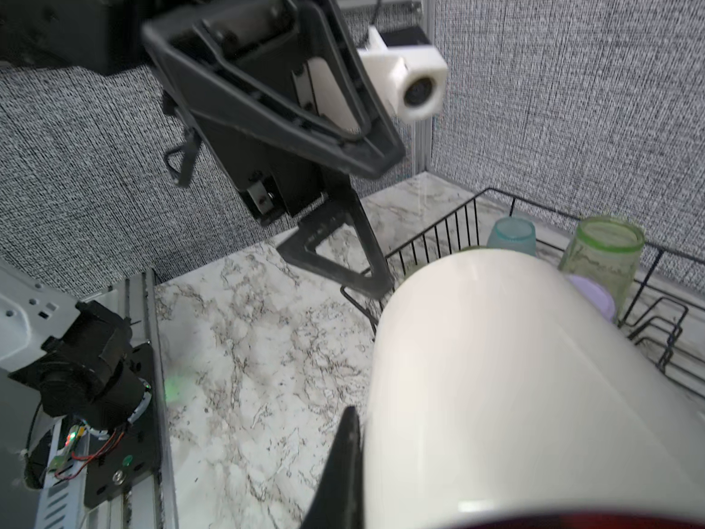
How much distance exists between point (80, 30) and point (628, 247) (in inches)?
16.81

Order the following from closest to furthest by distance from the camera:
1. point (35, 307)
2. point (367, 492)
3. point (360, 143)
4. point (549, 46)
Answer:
point (367, 492) → point (360, 143) → point (35, 307) → point (549, 46)

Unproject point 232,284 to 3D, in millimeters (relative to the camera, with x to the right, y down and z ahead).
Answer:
(-225, 34, 596)

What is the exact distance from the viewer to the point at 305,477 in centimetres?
34.1

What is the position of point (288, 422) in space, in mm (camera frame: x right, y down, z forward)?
(-77, 180, 387)

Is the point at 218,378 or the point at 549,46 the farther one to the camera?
the point at 549,46

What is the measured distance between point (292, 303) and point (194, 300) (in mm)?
187

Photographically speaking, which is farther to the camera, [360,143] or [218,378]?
[218,378]

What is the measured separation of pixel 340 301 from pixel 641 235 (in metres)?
0.40

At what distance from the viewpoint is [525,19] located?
0.53 m

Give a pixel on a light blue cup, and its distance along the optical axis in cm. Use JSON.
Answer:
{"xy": [512, 233], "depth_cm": 39.9}

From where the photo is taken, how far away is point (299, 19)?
0.11m

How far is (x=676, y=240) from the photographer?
1.514ft

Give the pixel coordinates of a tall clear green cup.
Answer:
(601, 253)

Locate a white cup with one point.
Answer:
(538, 390)

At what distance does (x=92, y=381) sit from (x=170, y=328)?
0.616ft

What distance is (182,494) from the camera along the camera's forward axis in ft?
1.14

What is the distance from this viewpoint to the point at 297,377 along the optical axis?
430 mm

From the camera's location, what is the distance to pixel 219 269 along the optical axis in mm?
637

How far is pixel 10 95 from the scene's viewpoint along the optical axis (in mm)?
464
